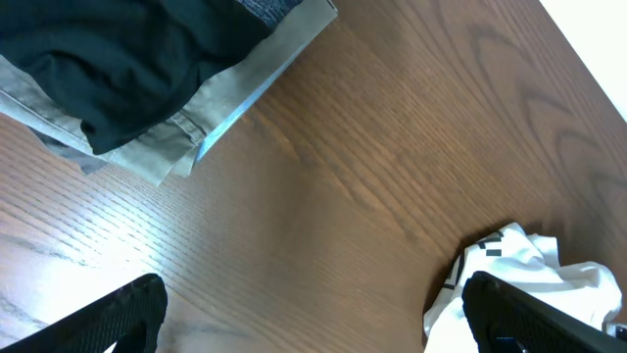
Q: Pick the farther one: the spot at pixel (53, 230) or the spot at pixel (414, 237).
A: the spot at pixel (414, 237)
Q: please estimate depth for the spot at pixel (296, 32)
A: roughly 26.9 cm
Q: Figure out whether the spot at pixel (319, 28) or the spot at pixel (133, 69) is nearer the camera.
A: the spot at pixel (133, 69)
Q: Which of the two, the spot at pixel (112, 226) or the spot at pixel (363, 204), is further from the camera?
A: the spot at pixel (363, 204)
